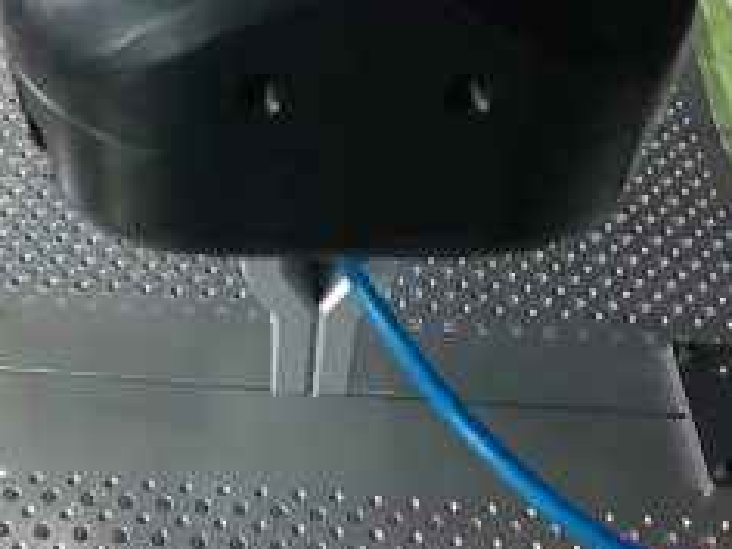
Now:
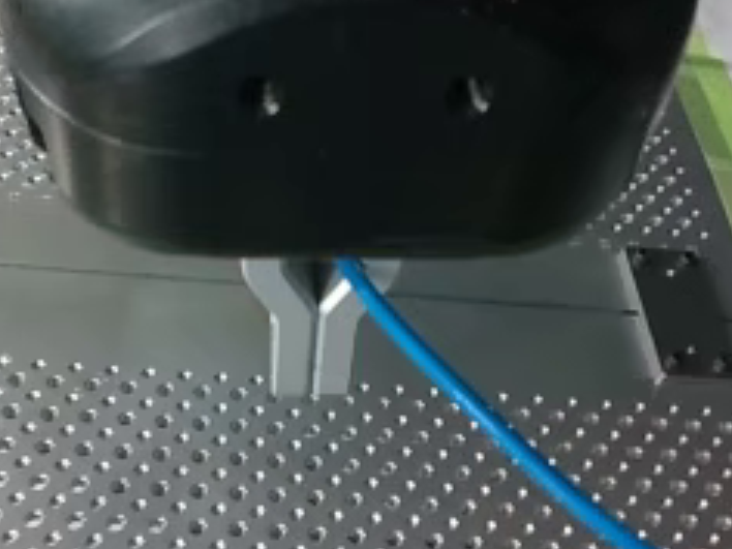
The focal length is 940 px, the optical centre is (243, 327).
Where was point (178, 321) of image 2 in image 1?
[183, 429]
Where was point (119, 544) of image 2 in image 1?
out of view
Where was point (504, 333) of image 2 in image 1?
[533, 440]
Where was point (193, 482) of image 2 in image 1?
out of view
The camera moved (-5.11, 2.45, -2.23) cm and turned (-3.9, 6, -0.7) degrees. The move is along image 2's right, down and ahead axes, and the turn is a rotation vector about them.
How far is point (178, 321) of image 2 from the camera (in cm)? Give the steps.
Same point in image 1: (183, 429)
Lens distortion: small
Corrected for the turn = (183, 429) rotated by (3.9, -6, 0.7) degrees = (83, 364)
Parallax in x = 83 - 178 = -95 px
Pixels from centre = 83 - 243 = -160 px
Depth = (focal length * move right - pixels from centre * move ahead) / parallax = (940 * (-5.11) - (-160) * (-2.23)) / (-95) = (-4803.4 - 356.8) / (-95) = -5160.2 / (-95) = 54.3 cm
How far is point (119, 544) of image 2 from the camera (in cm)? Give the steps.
Same point in image 1: out of view, so can't triangulate
Estimated depth: about 45.7 cm
